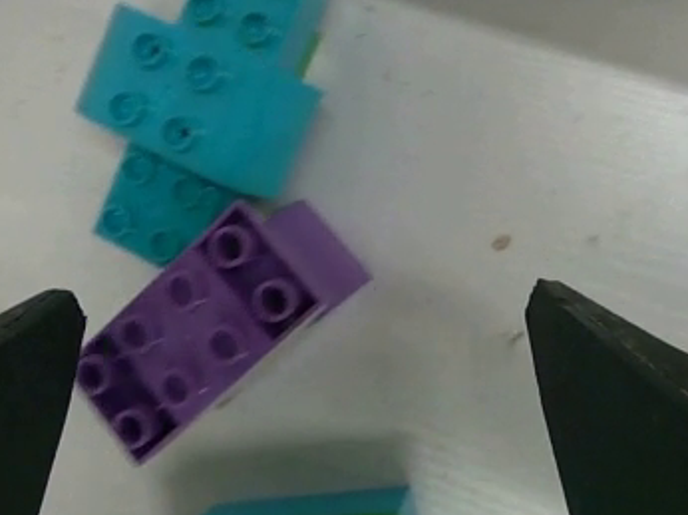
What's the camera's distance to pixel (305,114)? Maybe 20.2 centimetres.
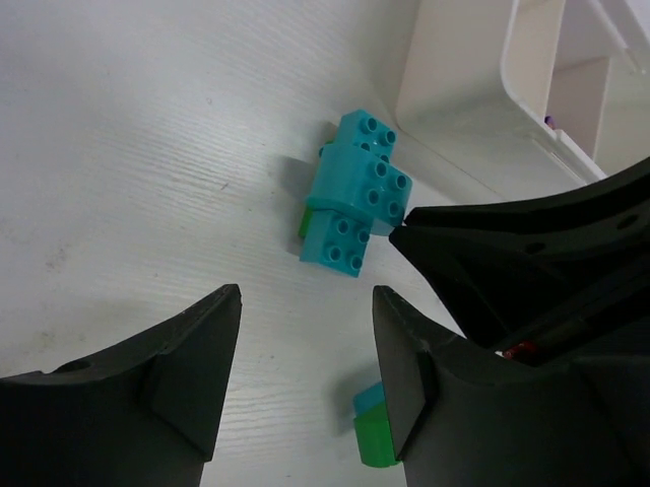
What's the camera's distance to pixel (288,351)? Maybe 24.0 centimetres.
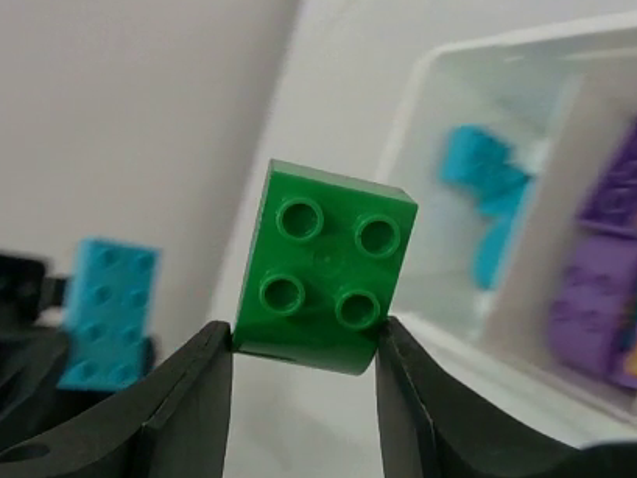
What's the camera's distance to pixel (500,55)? Maybe 29.1 centimetres.
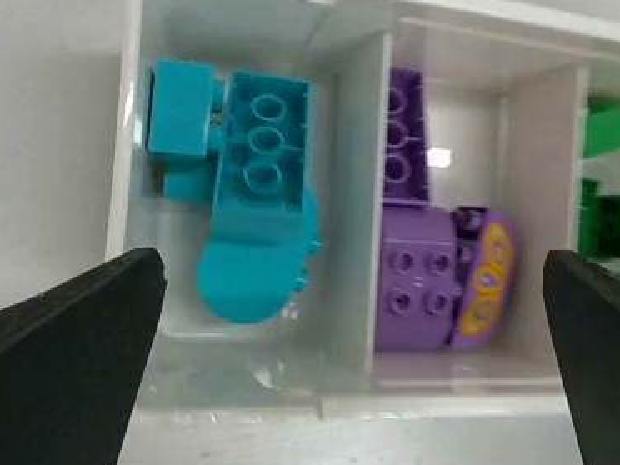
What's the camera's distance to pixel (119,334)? Maybe 13.1 centimetres.
